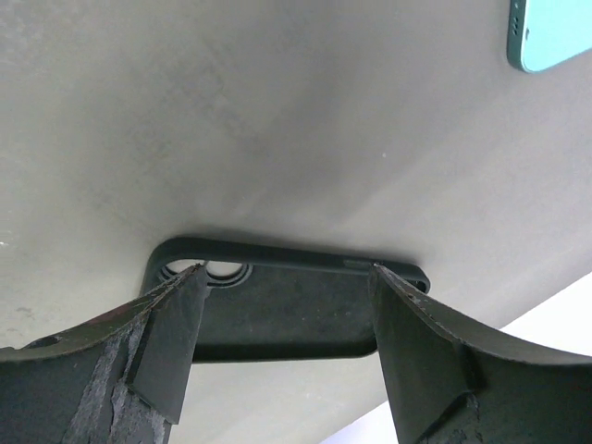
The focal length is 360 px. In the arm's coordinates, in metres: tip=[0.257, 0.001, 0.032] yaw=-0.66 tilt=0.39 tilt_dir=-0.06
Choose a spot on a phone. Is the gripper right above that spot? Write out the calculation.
Phone: at (549, 31)
Spot straight below the gripper: (272, 241)
Error right in the picture ≈ 0.106 m
Error up in the picture ≈ 0.084 m
Picture right, in the arm's axes = (cos(yaw), sin(yaw)) = (cos(-0.66), sin(-0.66)) = (0.790, -0.613)
Picture up, in the arm's axes = (-sin(yaw), cos(yaw)) = (0.613, 0.790)
Move = error right × picture right + error up × picture up = 0.106 × (0.790, -0.613) + 0.084 × (0.613, 0.790) = (0.135, 0.001) m
Target = tip + move = (0.257, 0.001) + (0.135, 0.001) = (0.392, 0.002) m
Distance to move = √(0.135² + 0.001²) = 0.135 m
Lined up (within 0.02 m)? 0.135 ≥ 0.02, so no
